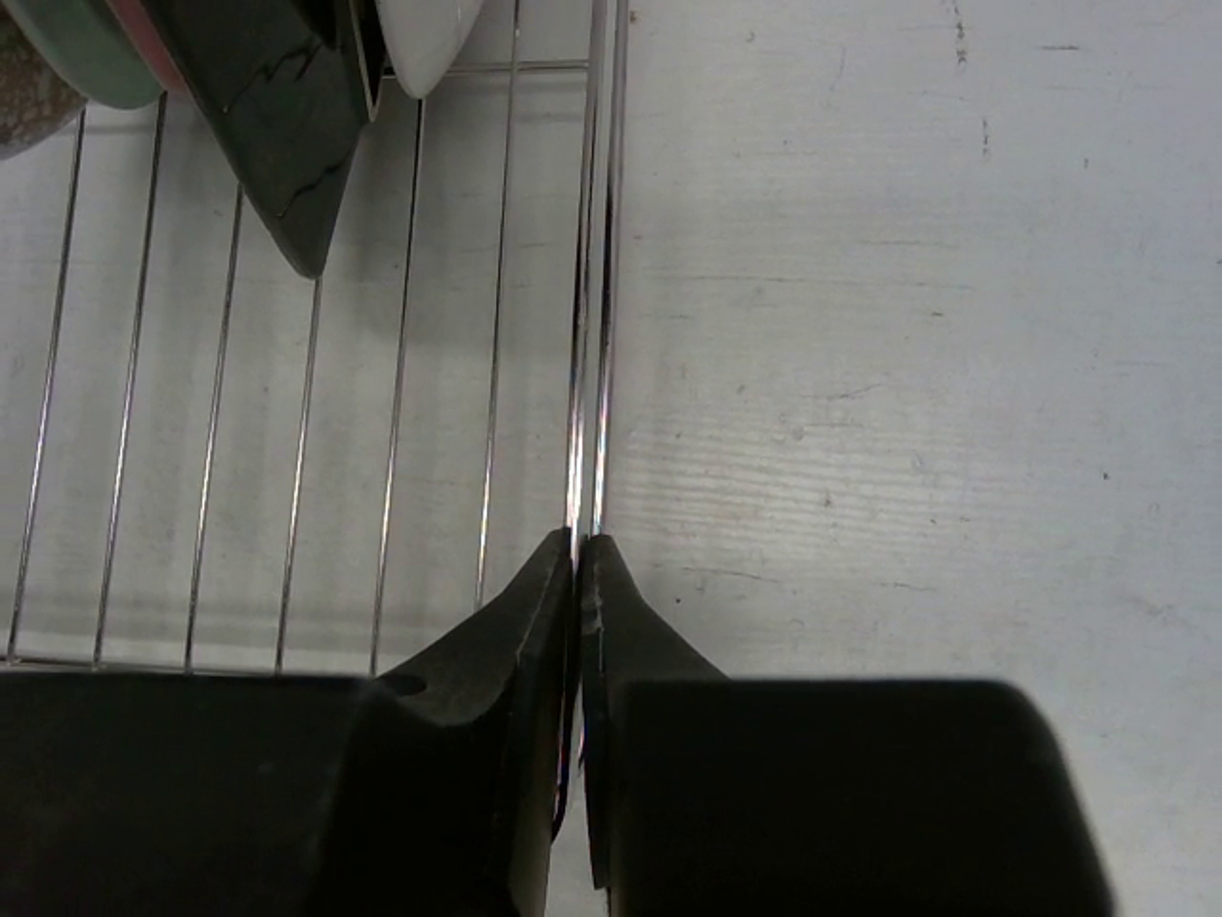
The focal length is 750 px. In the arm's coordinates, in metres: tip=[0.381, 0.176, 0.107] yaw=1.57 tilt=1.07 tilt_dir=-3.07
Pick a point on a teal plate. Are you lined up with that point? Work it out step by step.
Teal plate: pixel (79, 37)
Spot straight below the gripper: (629, 571)
Offset right in the picture ≈ -0.118 m
Offset up in the picture ≈ 0.118 m
Picture right, in the arm's axes = (cos(yaw), sin(yaw)) = (cos(1.57), sin(1.57)) = (0.001, 1.000)
Picture up, in the arm's axes = (-sin(yaw), cos(yaw)) = (-1.000, 0.001)
Move = offset right * picture right + offset up * picture up = -0.118 * (0.001, 1.000) + 0.118 * (-1.000, 0.001) = (-0.118, -0.118) m
Goal = tip + move = (0.381, 0.176) + (-0.118, -0.118) = (0.263, 0.058) m
Length of the move = sqrt((-0.118)^2 + (-0.118)^2) = 0.167 m
Lined up (within 0.02 m)? 0.167 >= 0.02, so no
